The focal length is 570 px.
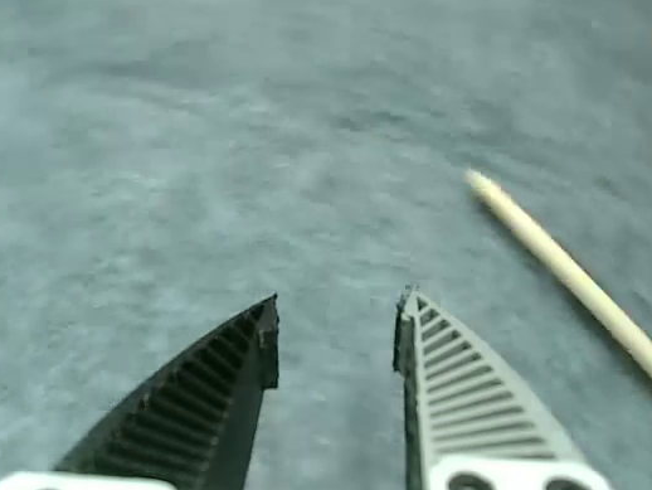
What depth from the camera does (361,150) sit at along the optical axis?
14.4 centimetres

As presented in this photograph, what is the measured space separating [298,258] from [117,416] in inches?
2.50

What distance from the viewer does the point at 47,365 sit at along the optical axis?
141 mm

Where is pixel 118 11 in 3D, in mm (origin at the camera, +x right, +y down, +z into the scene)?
(-56, -63, 151)

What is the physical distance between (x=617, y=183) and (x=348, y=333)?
0.075 metres

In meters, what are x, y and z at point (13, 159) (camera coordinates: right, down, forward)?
(-0.083, -0.023, 0.149)

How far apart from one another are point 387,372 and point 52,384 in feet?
0.271

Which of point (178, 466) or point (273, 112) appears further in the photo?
point (273, 112)

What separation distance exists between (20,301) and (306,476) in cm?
8.4

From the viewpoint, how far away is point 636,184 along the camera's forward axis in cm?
14.1

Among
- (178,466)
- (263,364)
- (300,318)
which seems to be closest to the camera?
(178,466)

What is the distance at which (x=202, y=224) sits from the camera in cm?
14.4

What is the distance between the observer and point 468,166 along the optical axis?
0.142 metres

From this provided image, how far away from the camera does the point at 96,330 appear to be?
0.142m

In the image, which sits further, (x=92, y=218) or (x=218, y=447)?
(x=92, y=218)

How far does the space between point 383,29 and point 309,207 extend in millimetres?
50

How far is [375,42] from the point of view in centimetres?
14.6

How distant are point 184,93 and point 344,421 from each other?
0.092m

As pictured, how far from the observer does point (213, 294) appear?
0.142 m

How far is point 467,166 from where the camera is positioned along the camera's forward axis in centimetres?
14.3

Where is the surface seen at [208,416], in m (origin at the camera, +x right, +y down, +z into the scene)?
(-0.019, 0.028, 0.093)

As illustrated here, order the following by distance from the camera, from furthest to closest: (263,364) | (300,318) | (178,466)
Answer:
(300,318) > (263,364) > (178,466)

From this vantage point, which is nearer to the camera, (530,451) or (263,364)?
(530,451)
